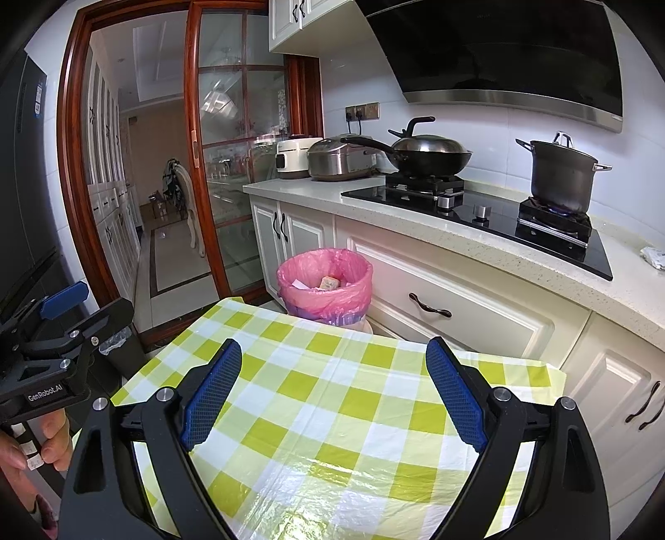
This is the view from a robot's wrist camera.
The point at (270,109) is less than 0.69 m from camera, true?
no
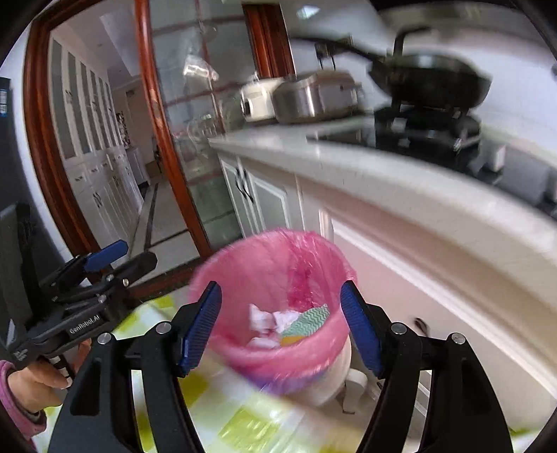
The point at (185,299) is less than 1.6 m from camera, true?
yes
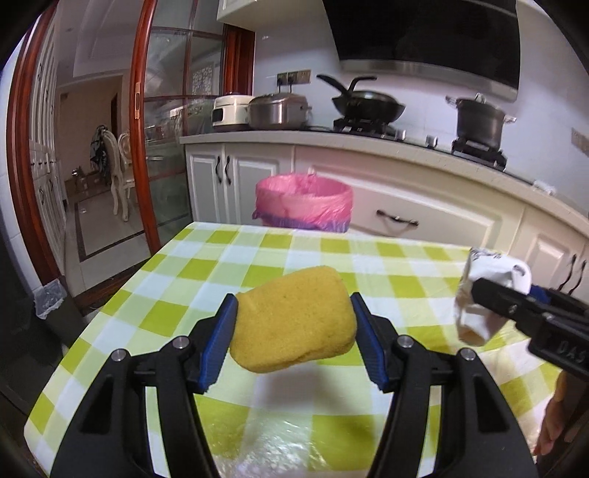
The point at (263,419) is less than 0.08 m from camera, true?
no
